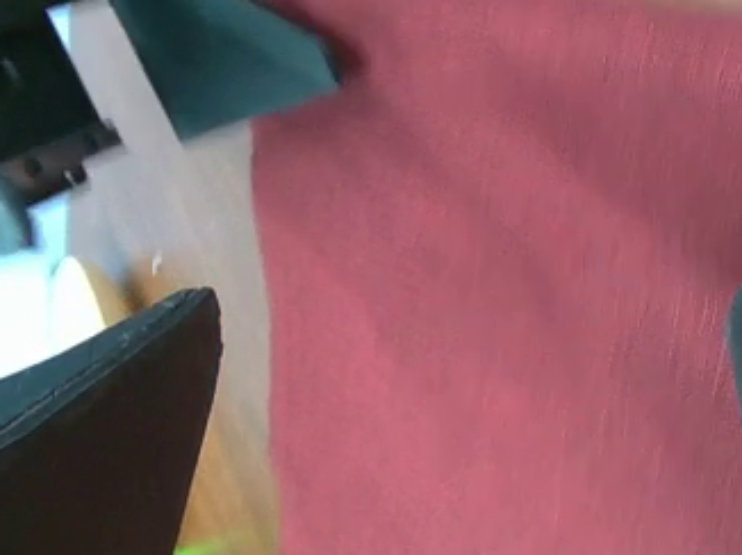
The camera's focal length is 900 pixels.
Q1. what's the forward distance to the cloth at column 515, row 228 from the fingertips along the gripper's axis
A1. 4.1 centimeters ahead.

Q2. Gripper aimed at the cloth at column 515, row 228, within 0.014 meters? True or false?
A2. False

